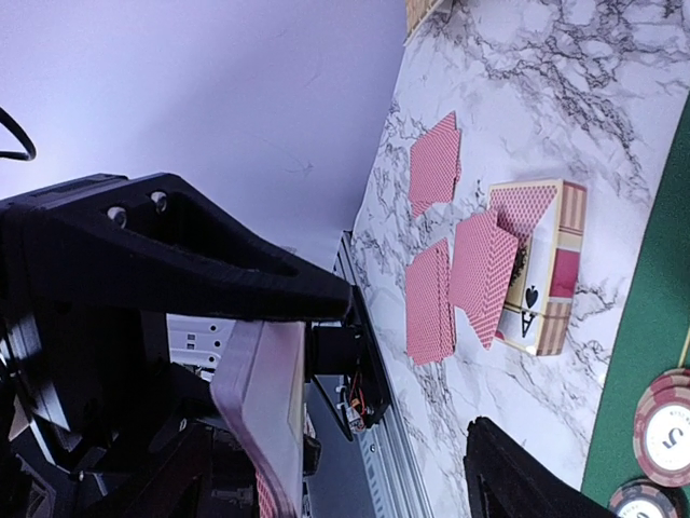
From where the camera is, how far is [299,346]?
0.10 metres

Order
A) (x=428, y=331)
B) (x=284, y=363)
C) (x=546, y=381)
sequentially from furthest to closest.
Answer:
(x=428, y=331), (x=546, y=381), (x=284, y=363)

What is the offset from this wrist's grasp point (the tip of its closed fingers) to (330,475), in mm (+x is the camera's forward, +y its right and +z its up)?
(457, -11, -315)

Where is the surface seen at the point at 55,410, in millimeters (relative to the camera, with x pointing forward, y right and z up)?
(81, -83, -45)

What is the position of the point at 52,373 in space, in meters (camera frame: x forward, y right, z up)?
(0.077, -0.077, -0.032)

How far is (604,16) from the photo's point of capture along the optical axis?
0.14m

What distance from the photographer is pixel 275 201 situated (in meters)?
0.57

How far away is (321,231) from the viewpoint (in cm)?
61.6

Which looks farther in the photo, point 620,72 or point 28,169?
point 28,169

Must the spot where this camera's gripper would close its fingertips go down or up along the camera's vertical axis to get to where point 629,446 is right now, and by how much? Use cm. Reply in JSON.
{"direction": "down", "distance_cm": 3.1}

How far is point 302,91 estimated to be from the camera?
1.554 feet

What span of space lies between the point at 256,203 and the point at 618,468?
54.7 centimetres

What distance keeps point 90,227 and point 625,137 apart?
211 mm

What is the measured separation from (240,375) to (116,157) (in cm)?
54.7

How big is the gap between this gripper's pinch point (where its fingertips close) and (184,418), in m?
0.07

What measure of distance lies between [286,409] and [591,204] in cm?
17.4

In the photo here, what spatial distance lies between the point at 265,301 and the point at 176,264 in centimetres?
2.2

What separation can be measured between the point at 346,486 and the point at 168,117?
58.3 cm

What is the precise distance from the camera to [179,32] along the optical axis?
0.39 metres

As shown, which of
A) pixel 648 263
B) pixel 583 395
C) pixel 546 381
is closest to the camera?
pixel 648 263

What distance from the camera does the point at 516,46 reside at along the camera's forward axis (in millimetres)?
214

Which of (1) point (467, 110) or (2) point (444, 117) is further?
(2) point (444, 117)

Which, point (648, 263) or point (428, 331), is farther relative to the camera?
point (428, 331)

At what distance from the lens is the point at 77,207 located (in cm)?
7.2

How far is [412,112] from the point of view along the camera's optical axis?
0.39m

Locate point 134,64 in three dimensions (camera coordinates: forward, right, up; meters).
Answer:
(0.405, -0.272, 0.259)

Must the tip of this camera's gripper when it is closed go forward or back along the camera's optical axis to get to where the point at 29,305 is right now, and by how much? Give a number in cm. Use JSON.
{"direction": "back", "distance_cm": 2.4}
